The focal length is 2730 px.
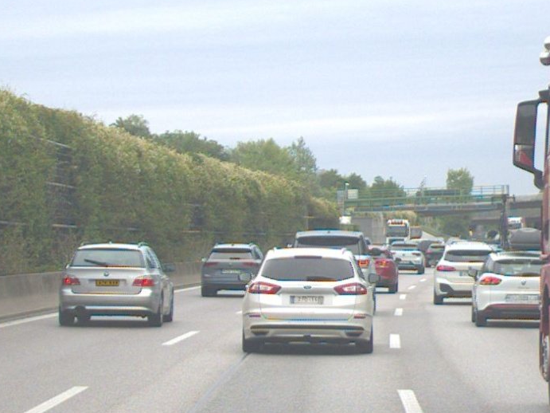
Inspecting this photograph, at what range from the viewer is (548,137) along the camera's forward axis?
24.8 meters

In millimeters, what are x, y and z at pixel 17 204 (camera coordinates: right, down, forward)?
(-5110, -42, 54121)

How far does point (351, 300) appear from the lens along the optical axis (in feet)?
118

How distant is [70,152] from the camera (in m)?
63.9

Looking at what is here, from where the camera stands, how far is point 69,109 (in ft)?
219

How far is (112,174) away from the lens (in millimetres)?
71491

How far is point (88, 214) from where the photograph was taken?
67.4 meters

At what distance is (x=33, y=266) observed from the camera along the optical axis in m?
55.8

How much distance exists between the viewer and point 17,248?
55165 millimetres

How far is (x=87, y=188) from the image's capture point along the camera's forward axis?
68.1 metres
